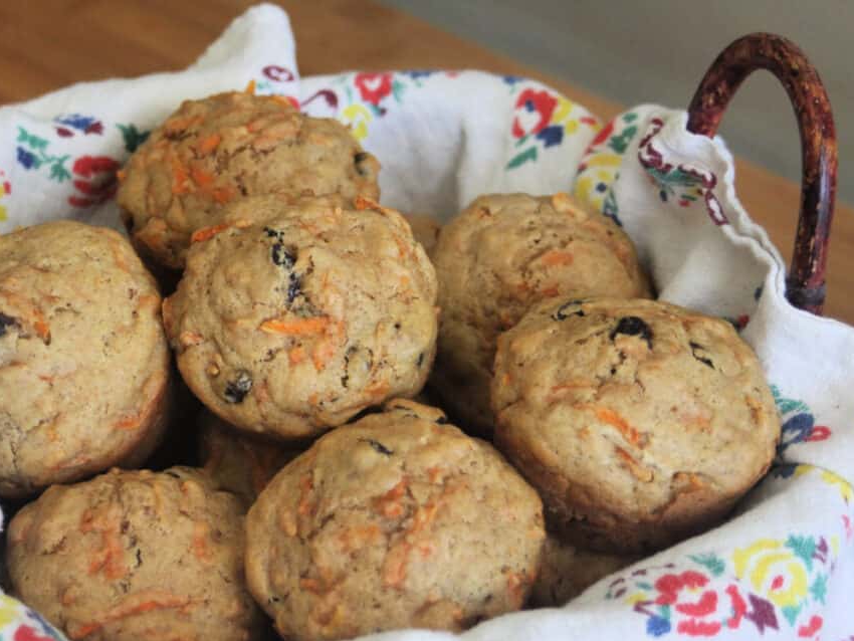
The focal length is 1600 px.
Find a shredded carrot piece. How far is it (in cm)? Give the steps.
Location: (133, 609)
Endpoints: (70, 636), (186, 596)
Apparent size = sqrt((186 - 70)**2 + (636 - 596)**2) = 123 px
Actual size ~ 2.9 cm
Depth = focal length * actual size / apparent size = 1600 * 2.9 / 123 = 37.7 cm
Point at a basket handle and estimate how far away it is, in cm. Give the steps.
Location: (810, 138)
Endpoints: (748, 35), (820, 312)
Apparent size = sqrt((820 - 748)**2 + (312 - 35)**2) = 286 px
Actual size ~ 7.4 cm
Depth = focal length * actual size / apparent size = 1600 * 7.4 / 286 = 41.4 cm
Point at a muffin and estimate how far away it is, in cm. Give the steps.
Location: (392, 530)
Endpoints: (246, 556), (540, 506)
Apparent size = sqrt((540 - 246)**2 + (556 - 506)**2) = 298 px
Actual size ~ 7.0 cm
Depth = focal length * actual size / apparent size = 1600 * 7.0 / 298 = 37.6 cm
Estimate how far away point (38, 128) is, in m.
0.485
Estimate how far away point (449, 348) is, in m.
0.451
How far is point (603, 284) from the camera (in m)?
0.439
